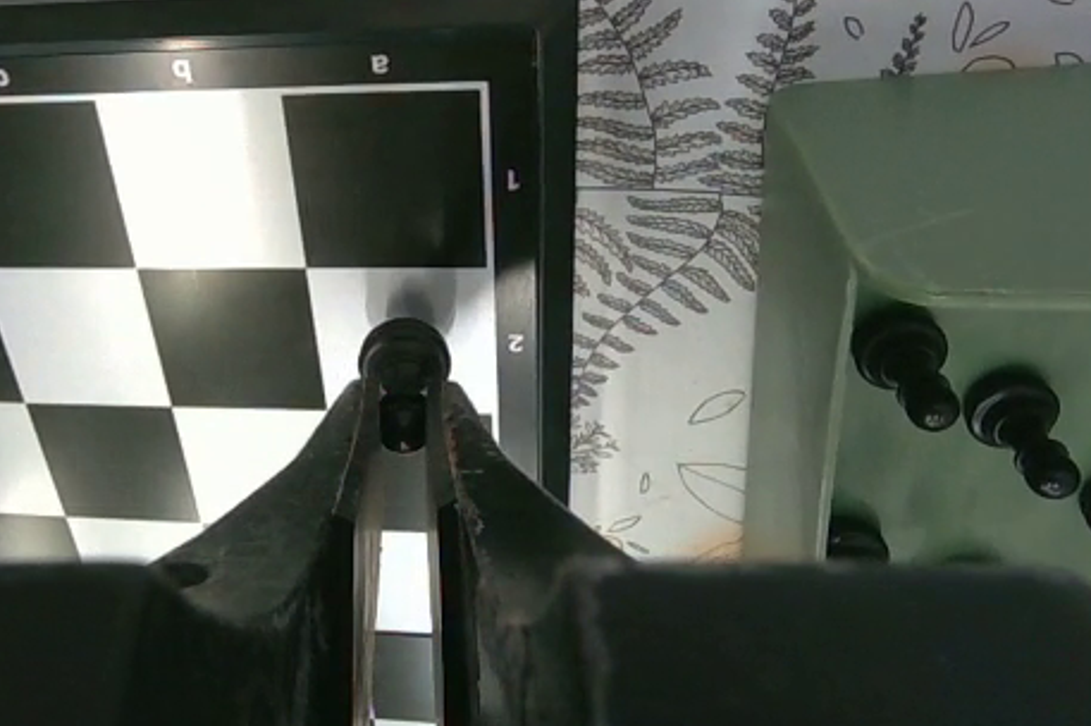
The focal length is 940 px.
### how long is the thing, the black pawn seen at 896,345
0.022 meters

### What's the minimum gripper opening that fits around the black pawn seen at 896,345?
0.014 meters

